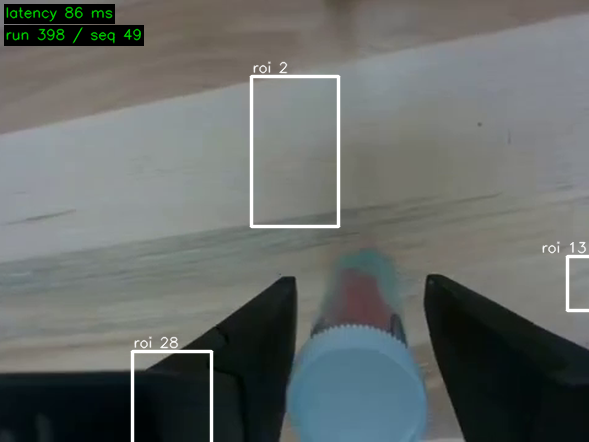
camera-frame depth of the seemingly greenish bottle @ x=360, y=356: 7 centimeters
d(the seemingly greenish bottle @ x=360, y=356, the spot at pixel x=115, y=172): 11 centimeters
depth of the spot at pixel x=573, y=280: 12 centimeters
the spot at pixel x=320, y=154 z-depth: 12 centimeters
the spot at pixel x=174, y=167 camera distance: 13 centimeters
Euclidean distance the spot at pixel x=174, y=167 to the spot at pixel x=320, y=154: 5 centimeters
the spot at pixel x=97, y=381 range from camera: 4 centimeters
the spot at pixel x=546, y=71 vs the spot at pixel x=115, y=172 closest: The spot at pixel x=546, y=71
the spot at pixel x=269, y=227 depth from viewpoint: 13 centimeters
